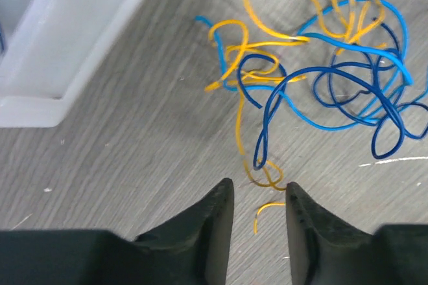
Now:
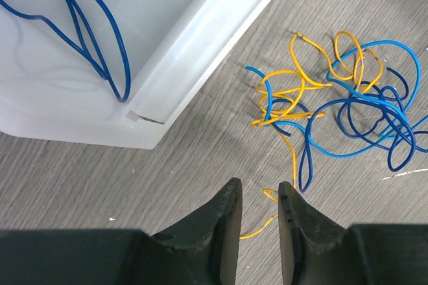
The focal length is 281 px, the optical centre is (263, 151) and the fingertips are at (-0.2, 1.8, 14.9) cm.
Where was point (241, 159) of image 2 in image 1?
[188, 134]
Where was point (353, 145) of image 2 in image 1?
[332, 120]
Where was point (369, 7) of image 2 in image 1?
out of view
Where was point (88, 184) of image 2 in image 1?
[13, 153]
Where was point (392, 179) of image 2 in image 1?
[373, 166]
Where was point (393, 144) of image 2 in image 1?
[379, 127]
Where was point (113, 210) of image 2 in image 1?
[47, 181]
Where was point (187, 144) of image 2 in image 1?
[122, 116]
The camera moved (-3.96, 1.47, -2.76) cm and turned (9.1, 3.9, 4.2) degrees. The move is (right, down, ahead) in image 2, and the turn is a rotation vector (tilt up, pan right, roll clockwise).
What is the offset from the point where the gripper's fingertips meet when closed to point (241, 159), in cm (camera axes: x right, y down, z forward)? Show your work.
Match in image 1: (188, 134)
Lens distortion: small
With the camera's turn undone = (188, 134) rotated by (-9.1, -3.9, -4.2) degrees = (167, 185)
Disparity in x = 167 - 241 = -74 px
Pixels from centre = 167 - 263 = -96 px
Depth = (focal length * move right - pixels from centre * move ahead) / disparity = (281 * (-3.96) - (-96) * (-2.76)) / (-74) = (-1112.76 - 264.96) / (-74) = -1377.72 / (-74) = 18.6 cm
Right of the camera = (x - centre x) * depth / focal length = (241 - 263) * 18.6 / 281 = -1.5 cm
Down from the camera = (y - centre y) * depth / focal length = (159 - 151) * 18.6 / 281 = 0.5 cm
Offset = (right, down, depth) - fingertips = (-1.5, 0.5, 18.6) - (-0.2, 1.8, 14.9) = (-1.3, -1.3, 3.7) cm
Is that point where the fingertips would close? no
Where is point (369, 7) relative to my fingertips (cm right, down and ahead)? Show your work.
Match in image 1: out of view, so can't triangulate
Estimated depth ~ 17.2 cm
Right of the camera = (x - centre x) * depth / focal length = (369 - 263) * 17.2 / 281 = 6.5 cm
Down from the camera = (y - centre y) * depth / focal length = (7 - 151) * 17.2 / 281 = -8.8 cm
Offset = (right, down, depth) - fingertips = (6.5, -8.8, 17.2) - (-0.2, 1.8, 14.9) = (6.7, -10.6, 2.3) cm
Is that point where the fingertips would close? no
